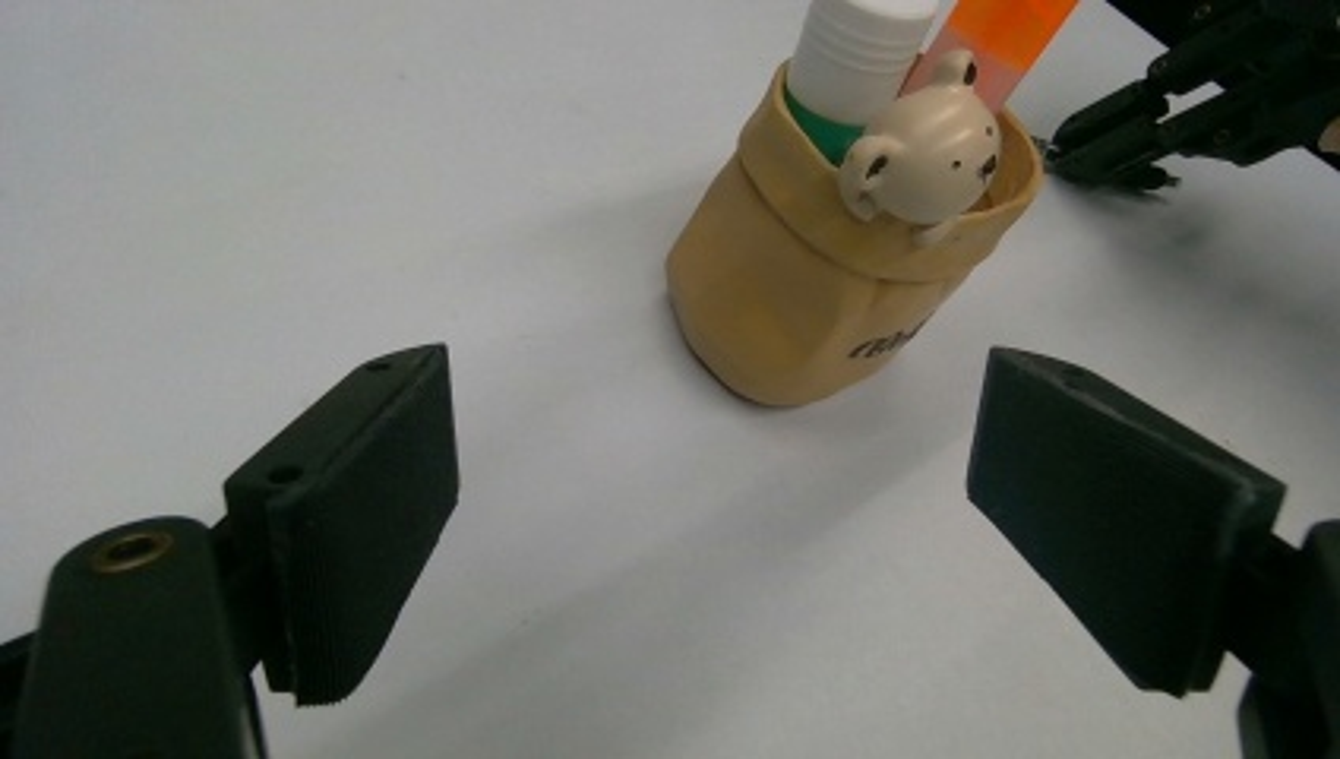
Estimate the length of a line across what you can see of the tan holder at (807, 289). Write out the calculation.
Physical size ≈ 6.7 cm
Edges: (725, 164), (945, 296)
Size in the image = √((945 - 725)² + (296 - 164)²) = 257 px
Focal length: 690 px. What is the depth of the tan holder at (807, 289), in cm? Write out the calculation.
Distance = focal length × physical size / size in the image = 690 × 6.7 / 257 = 18.0 cm
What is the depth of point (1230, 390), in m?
0.270
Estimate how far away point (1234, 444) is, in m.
0.253
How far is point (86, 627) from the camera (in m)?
0.055
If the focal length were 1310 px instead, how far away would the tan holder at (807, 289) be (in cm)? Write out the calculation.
Distance = focal length × physical size / size in the image = 1310 × 6.7 / 257 = 34.2 cm
